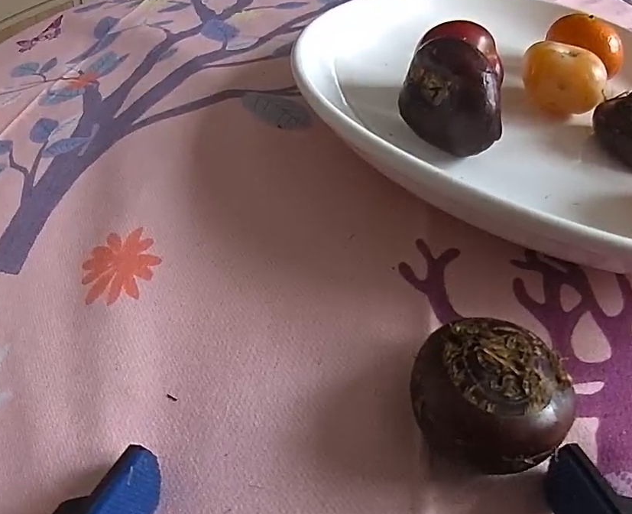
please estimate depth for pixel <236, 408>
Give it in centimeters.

12 cm

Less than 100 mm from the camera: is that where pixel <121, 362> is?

nope

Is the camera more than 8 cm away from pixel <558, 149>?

yep

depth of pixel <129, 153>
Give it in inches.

8 in

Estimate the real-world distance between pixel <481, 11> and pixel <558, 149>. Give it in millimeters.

142 mm

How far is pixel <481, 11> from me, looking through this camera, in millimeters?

265 mm

